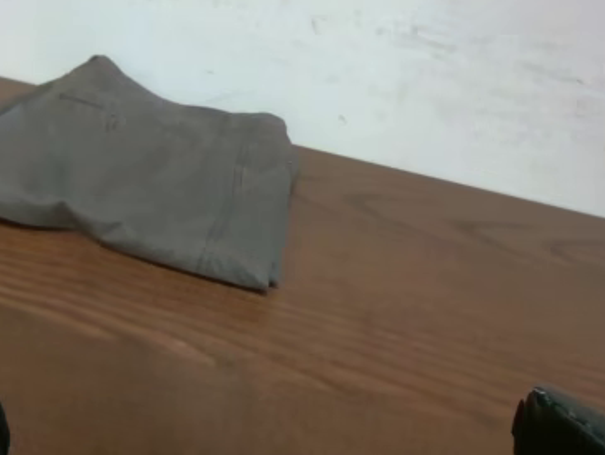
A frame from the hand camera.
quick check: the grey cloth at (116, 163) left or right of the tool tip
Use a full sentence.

Relative to the end effector, the grey cloth at (116, 163) falls on the left.

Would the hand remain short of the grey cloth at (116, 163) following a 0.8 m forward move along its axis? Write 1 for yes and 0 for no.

0

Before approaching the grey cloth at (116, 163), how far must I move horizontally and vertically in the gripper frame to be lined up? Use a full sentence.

The in-plane displacement from the gripper axis to the grey cloth at (116, 163) amounts to 0.117 m to the left and 0.071 m down.

